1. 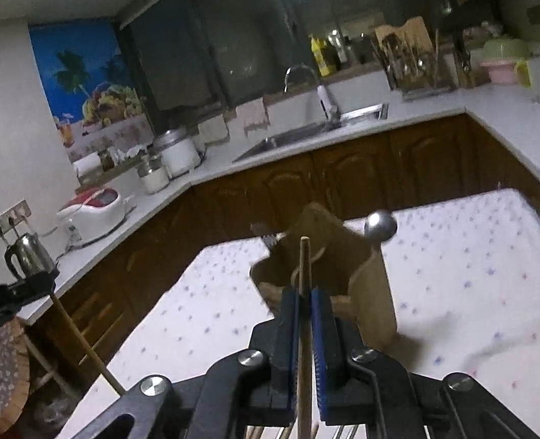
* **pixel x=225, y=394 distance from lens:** 6.5 cm.
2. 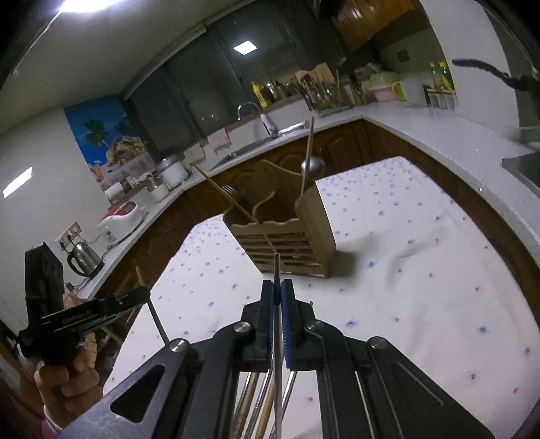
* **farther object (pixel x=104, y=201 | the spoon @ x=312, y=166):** Pixel x=104, y=201.
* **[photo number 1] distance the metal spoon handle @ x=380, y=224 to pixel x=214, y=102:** 215.8 cm.
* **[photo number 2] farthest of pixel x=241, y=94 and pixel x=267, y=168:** Pixel x=241, y=94.
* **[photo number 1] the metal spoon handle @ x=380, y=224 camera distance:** 30.8 cm.
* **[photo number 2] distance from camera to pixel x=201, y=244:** 62.1 cm.
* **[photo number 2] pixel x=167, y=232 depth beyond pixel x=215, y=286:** 90.4 cm.
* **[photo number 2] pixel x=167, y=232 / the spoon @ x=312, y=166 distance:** 132.4 cm.
